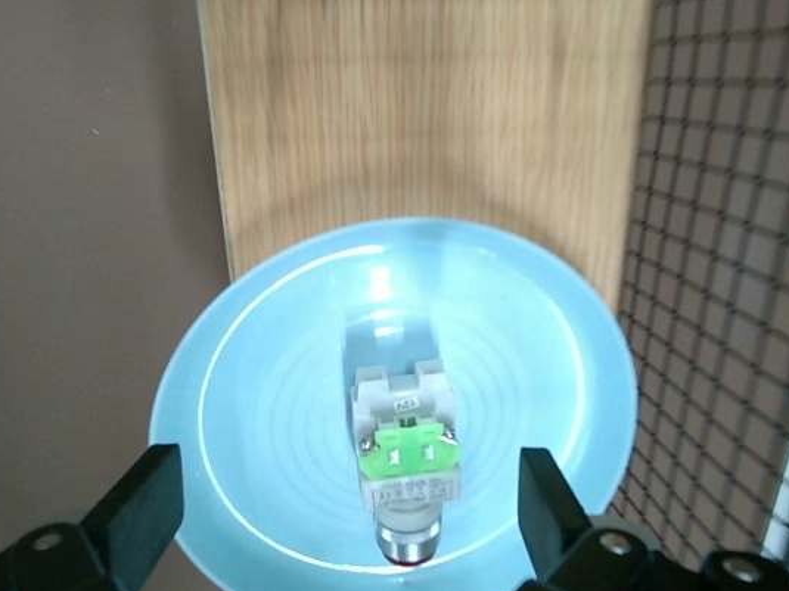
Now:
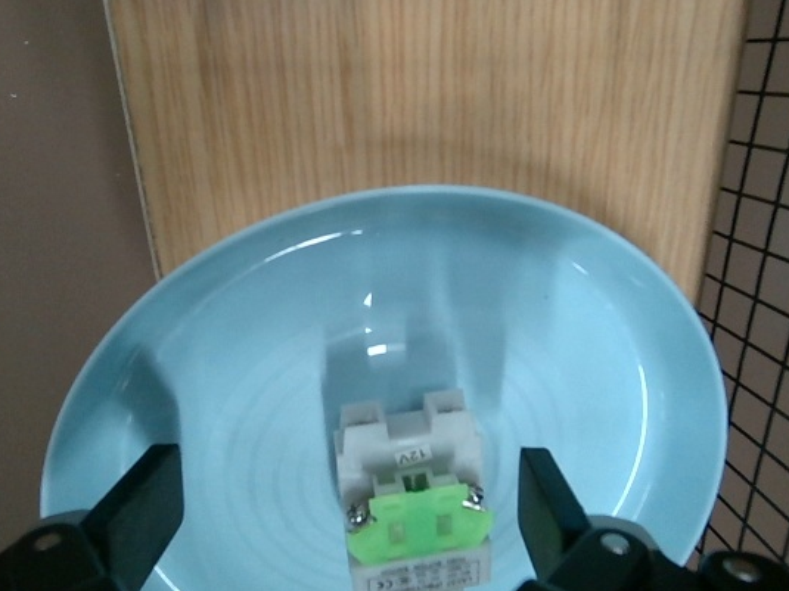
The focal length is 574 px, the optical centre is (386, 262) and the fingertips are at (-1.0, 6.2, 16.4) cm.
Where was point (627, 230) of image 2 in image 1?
[564, 250]
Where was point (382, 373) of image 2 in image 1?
[386, 348]
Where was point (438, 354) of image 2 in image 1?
[426, 335]
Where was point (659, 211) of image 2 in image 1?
[588, 236]
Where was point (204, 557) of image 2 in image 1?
[252, 487]
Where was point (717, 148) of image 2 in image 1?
[628, 192]
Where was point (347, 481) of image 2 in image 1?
[359, 421]
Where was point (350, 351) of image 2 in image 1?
[363, 331]
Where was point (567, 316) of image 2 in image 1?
[518, 309]
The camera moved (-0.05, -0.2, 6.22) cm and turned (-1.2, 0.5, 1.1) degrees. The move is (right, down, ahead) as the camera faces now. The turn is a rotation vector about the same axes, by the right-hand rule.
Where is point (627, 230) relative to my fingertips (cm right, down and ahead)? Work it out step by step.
Same point in image 1: (564, 250)
Lens distortion: small
Without the rotation = (564, 250) rotated by (1.2, -0.5, -1.1) degrees = (558, 235)
Shift in x = 558 - 627 = -69 px
Pixels from centre = 558 - 386 = 172 px
Depth = (focal length * move right - pixels from centre * move ahead) / shift = (574 * (-0.05) - 172 * 6.22) / (-69) = (-28.7 - 1069.84) / (-69) = -1098.54 / (-69) = 15.9 cm
Right of the camera = (x - centre x) * depth / focal length = (627 - 386) * 15.9 / 574 = 6.7 cm
Down from the camera = (y - centre y) * depth / focal length = (230 - 262) * 15.9 / 574 = -0.9 cm
From the fingertips = (right, down, depth) - fingertips = (6.7, -0.9, 15.9) - (-1.0, 6.2, 16.4) = (7.7, -7.1, -0.5) cm
Would the fingertips close on that exact spot? no
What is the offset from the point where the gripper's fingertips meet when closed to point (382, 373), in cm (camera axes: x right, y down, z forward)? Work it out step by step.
Same point in image 1: (386, 348)
Lens distortion: small
Without the rotation = (386, 348) rotated by (1.2, -0.5, -1.1) degrees = (383, 336)
Shift in y = 336 - 373 = -37 px
Pixels from centre = 336 - 262 = 74 px
Depth = (focal length * move down - pixels from centre * move ahead) / shift = (574 * (-0.2) - 74 * 6.22) / (-37) = (-114.8 - 460.28) / (-37) = -575.08 / (-37) = 15.5 cm
Right of the camera = (x - centre x) * depth / focal length = (382 - 386) * 15.5 / 574 = -0.1 cm
Down from the camera = (y - centre y) * depth / focal length = (373 - 262) * 15.5 / 574 = 3.0 cm
From the fingertips = (right, down, depth) - fingertips = (-0.1, 3.0, 15.5) - (-1.0, 6.2, 16.4) = (0.9, -3.2, -0.9) cm
Would the fingertips close on that exact spot? no
